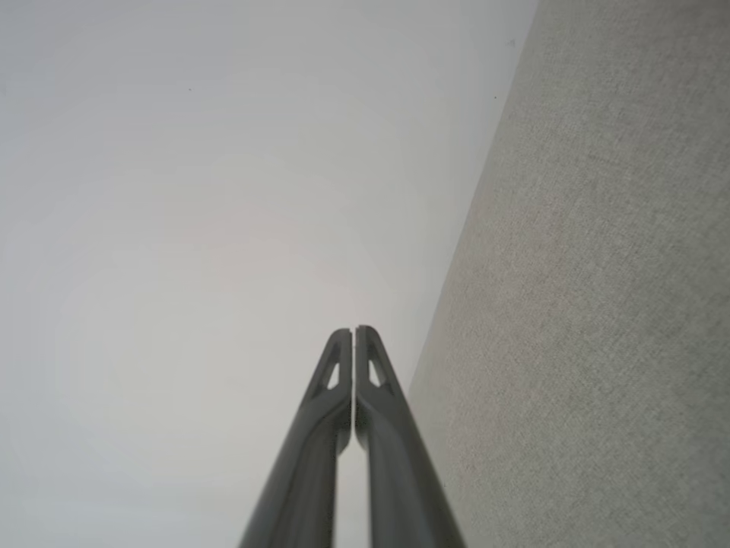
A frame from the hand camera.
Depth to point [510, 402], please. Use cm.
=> 27.7
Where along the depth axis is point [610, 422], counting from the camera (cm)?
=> 18.7
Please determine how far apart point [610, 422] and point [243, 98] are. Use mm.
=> 455
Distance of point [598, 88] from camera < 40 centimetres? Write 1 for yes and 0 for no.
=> 1
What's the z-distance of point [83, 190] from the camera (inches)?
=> 17.4
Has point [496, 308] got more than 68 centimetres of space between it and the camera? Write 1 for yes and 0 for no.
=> 0
